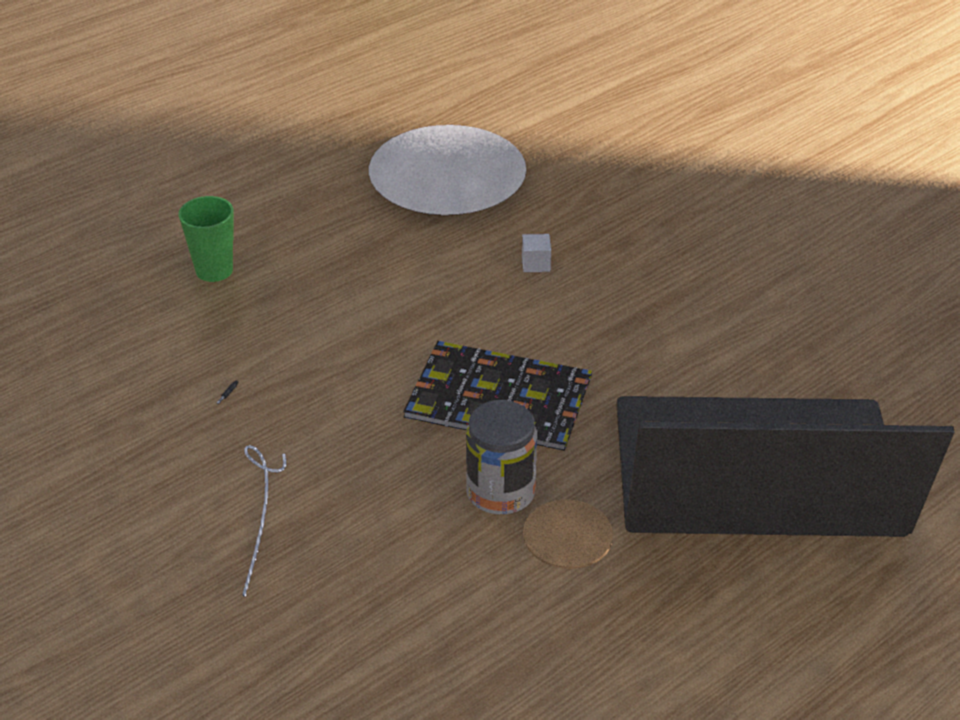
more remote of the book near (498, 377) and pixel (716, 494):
The book near (498, 377).
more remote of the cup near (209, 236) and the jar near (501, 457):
The cup.
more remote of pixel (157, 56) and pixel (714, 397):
Pixel (157, 56).
